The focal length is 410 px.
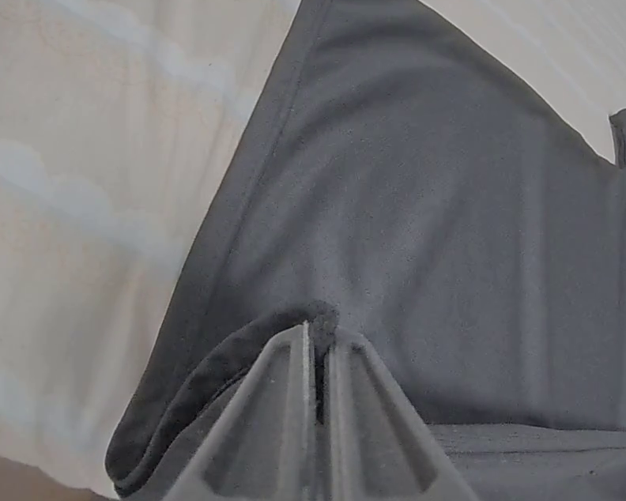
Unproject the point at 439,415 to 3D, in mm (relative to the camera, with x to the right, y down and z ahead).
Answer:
(66, 90, 217)

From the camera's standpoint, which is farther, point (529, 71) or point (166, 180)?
point (529, 71)

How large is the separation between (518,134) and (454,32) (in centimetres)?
9.4

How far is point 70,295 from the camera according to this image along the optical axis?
14.4 cm

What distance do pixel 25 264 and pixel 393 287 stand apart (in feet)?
0.535

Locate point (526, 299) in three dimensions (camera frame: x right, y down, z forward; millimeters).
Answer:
(143, 39, 269)

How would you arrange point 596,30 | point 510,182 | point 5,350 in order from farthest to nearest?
point 596,30
point 510,182
point 5,350

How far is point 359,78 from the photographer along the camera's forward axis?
215 millimetres

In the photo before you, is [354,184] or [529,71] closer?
[354,184]

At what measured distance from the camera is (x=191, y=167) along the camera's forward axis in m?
0.170

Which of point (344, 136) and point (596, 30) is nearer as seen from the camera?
point (344, 136)

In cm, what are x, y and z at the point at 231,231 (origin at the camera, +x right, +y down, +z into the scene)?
(-3.4, -0.7, 17.4)

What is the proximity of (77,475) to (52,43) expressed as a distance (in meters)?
0.175

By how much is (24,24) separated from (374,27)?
0.190 m

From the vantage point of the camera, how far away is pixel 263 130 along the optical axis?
18.5 cm

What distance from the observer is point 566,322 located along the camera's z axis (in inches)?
11.50

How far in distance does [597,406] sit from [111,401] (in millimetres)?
351

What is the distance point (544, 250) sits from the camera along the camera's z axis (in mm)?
288

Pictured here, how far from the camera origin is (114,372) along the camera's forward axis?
150mm

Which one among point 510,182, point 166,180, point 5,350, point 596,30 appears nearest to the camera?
point 5,350

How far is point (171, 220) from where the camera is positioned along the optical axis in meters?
0.164

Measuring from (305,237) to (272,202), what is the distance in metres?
0.022

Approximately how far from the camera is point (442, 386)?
0.221 m
